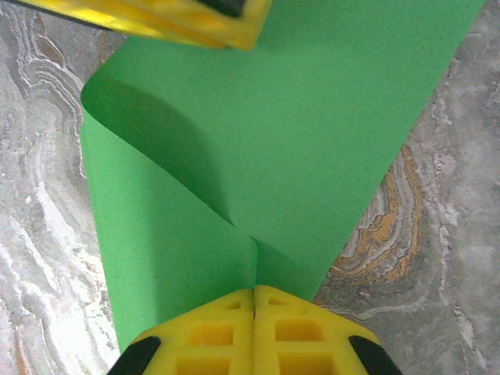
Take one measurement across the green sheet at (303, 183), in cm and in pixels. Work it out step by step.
Physical span ≈ 8.0 cm
Edges: (264, 31), (326, 270)
Apparent span = √((326 - 264)² + (270 - 31)²) = 247 px
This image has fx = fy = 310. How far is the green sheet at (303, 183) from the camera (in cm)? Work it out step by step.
Distance = focal length · physical span / apparent span = 310 · 8.0 / 247 = 10.0 cm
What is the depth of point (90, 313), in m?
0.104
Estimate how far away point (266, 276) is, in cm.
9.5
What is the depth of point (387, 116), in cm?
9.3
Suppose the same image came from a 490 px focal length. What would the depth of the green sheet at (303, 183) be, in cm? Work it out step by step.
Distance = focal length · physical span / apparent span = 490 · 8.0 / 247 = 15.9 cm
